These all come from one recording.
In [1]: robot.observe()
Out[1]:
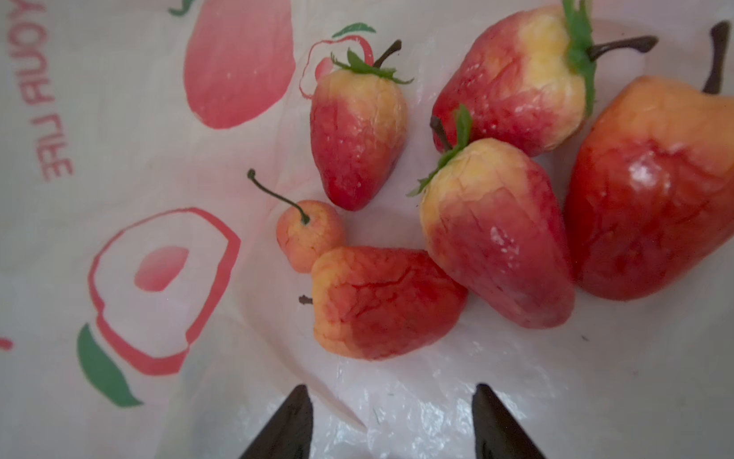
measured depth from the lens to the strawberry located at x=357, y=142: 0.154 m.
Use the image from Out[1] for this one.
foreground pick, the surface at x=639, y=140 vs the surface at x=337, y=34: The surface at x=639, y=140.
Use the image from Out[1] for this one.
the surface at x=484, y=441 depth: 0.079 m.
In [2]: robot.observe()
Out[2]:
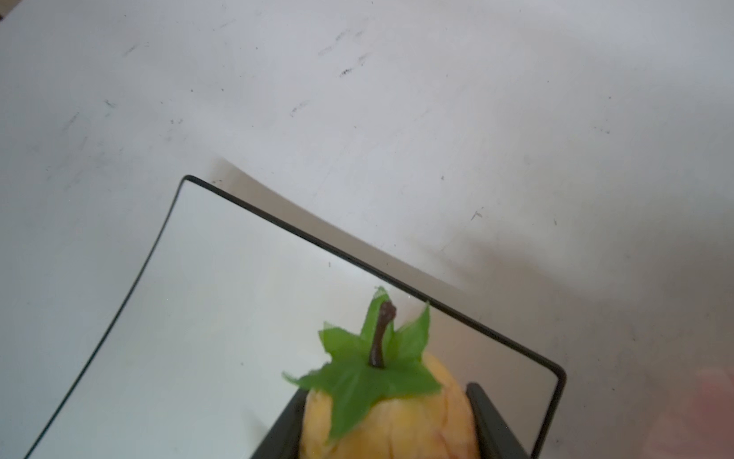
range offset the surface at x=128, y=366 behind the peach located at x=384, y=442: 0.111 m.
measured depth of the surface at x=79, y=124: 0.243 m.
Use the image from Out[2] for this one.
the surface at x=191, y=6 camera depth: 0.253 m.
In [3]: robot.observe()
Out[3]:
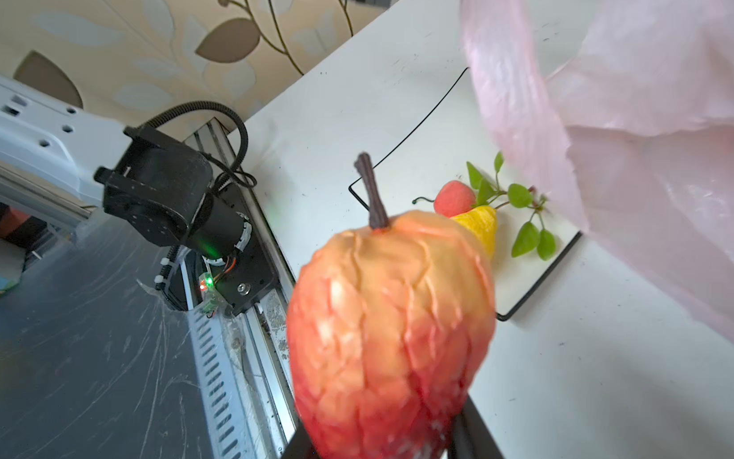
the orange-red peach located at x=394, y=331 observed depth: 0.061 m.
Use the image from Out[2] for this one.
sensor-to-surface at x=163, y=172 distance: 0.215 m.
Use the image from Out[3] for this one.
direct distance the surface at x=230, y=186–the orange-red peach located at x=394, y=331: 0.464 m.
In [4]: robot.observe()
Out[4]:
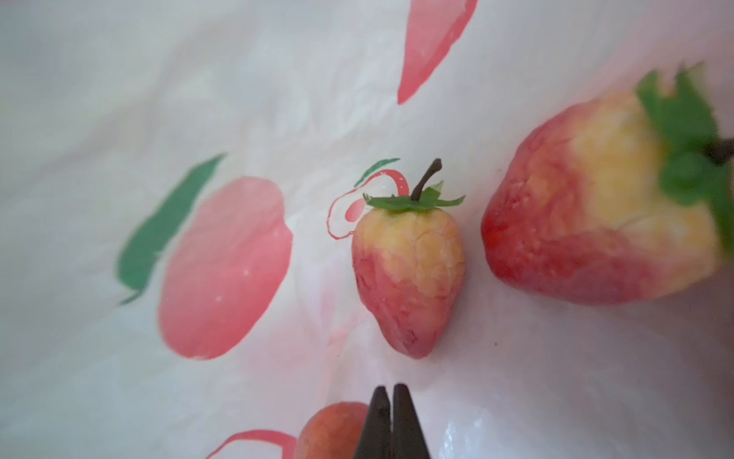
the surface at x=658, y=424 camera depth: 0.084 m.
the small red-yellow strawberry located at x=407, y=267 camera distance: 0.115 m.
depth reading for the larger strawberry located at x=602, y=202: 0.068 m.
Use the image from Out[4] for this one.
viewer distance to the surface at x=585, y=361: 0.101 m.
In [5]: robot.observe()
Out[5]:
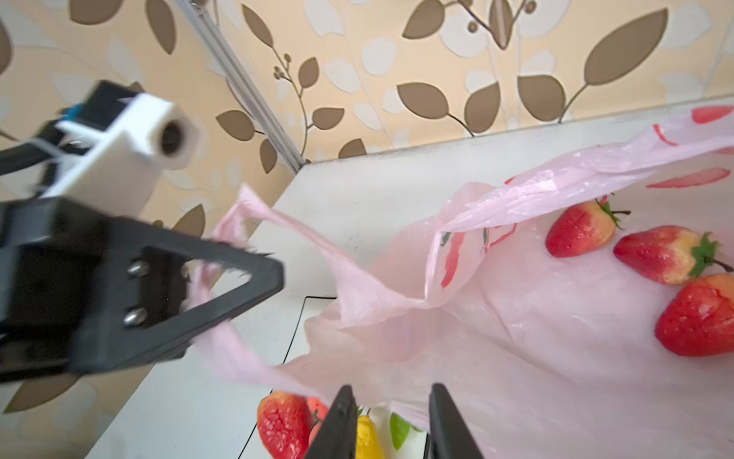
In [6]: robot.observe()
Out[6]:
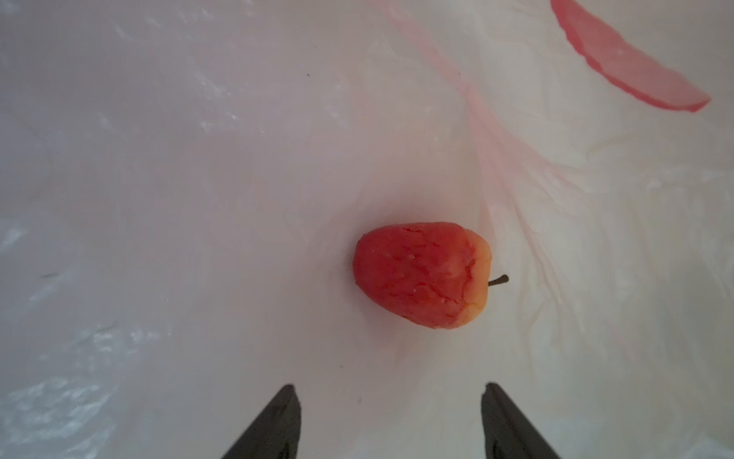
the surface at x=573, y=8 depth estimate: 0.307 m.
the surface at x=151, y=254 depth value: 0.114 m.
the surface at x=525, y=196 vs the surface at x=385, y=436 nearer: The surface at x=385, y=436.
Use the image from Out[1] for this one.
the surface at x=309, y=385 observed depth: 0.187 m.
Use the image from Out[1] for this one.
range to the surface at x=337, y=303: 0.132 m.
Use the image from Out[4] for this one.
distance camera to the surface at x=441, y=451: 0.138 m.
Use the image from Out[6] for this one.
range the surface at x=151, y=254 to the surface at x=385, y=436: 0.145 m.
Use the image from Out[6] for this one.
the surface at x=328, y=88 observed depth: 0.151 m.
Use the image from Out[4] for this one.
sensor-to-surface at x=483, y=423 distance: 0.125 m.
